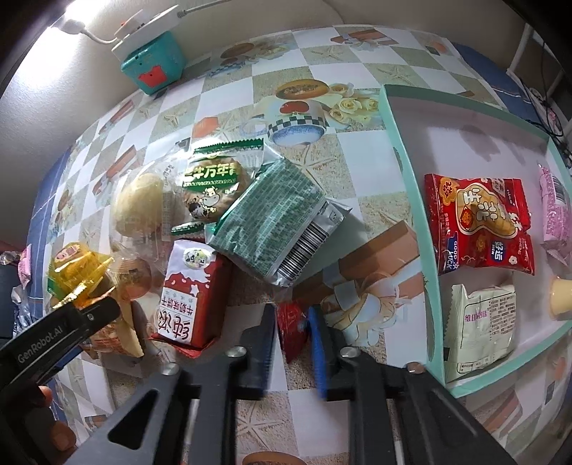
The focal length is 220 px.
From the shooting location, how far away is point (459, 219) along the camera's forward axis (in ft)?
0.348

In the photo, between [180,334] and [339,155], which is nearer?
[180,334]

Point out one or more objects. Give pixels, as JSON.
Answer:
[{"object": "white power strip", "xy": [146, 26]}, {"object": "plain cream wall", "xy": [271, 15]}, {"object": "teal box", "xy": [154, 68]}]

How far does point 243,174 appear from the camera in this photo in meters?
0.142

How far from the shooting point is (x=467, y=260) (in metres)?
0.105

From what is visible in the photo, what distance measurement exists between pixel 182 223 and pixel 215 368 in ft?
0.432

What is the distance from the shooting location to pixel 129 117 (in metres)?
0.233

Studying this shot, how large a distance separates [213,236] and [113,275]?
12.0cm

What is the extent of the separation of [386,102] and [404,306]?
0.148m

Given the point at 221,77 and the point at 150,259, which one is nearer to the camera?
the point at 150,259

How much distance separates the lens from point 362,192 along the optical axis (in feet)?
0.483

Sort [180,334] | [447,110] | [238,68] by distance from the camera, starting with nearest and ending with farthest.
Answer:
[180,334] < [447,110] < [238,68]

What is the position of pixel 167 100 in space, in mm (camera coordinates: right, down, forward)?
(-172, -214, 219)

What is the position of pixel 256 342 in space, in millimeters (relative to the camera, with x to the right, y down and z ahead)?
(-14, 37, 85)

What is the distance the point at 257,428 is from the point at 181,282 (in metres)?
0.118

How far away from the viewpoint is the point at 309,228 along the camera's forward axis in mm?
118

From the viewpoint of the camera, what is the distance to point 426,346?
0.386ft

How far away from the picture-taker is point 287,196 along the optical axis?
115 mm
